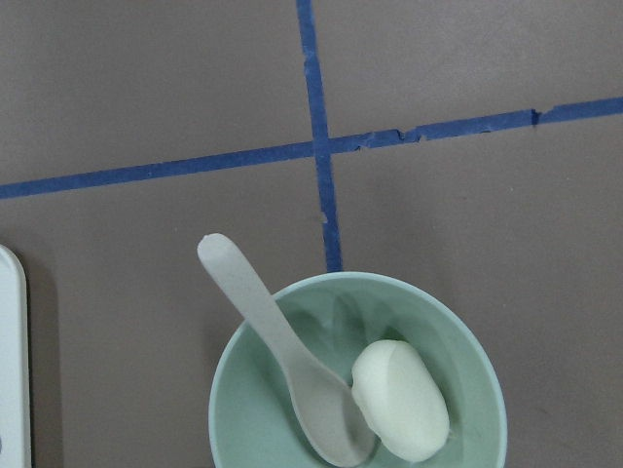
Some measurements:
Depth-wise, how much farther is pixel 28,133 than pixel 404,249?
It's 1.8 in farther away.

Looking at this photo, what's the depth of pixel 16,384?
Roughly 11.4 in from the viewpoint.

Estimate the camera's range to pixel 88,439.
Close to 11.1 in.

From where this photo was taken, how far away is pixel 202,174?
Maybe 11.3 in.

